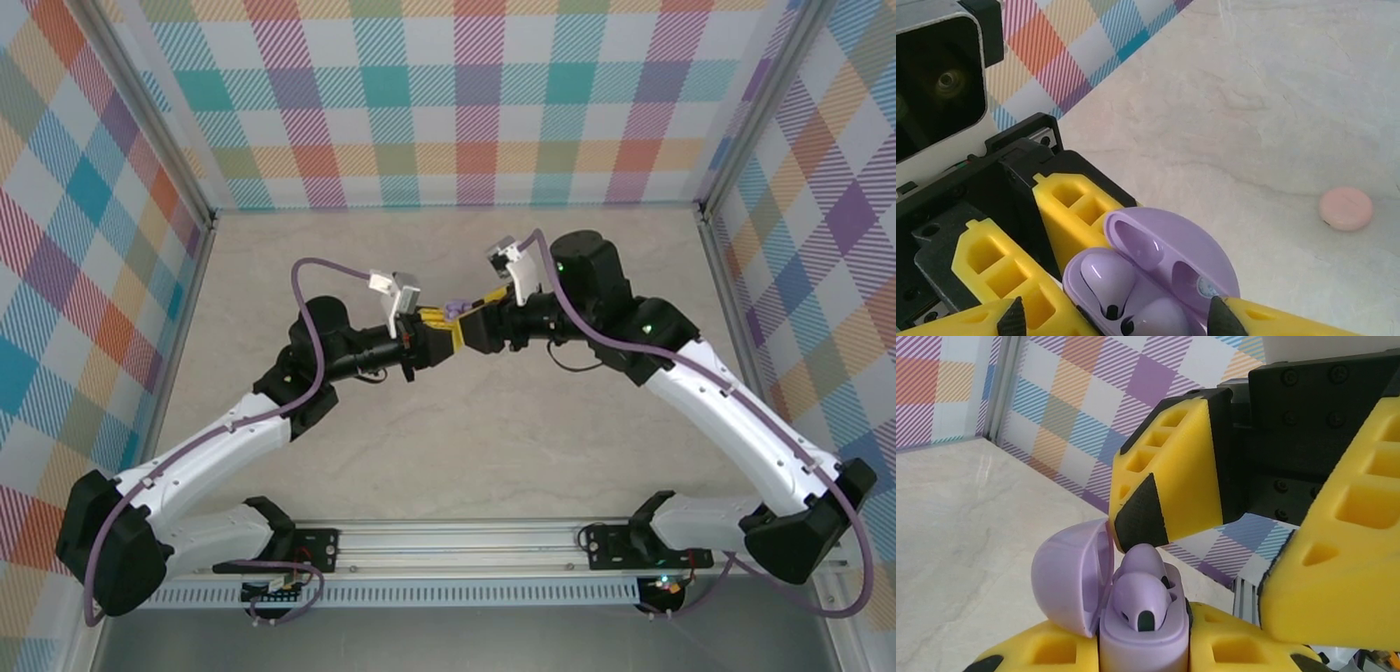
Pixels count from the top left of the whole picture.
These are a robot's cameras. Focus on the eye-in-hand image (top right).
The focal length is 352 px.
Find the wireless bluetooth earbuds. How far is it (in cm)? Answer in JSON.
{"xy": [1108, 289], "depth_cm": 9.7}
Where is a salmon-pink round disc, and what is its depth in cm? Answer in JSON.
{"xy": [1346, 209], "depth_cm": 37.3}
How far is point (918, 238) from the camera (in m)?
0.11
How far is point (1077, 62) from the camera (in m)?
0.73
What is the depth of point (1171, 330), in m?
0.09
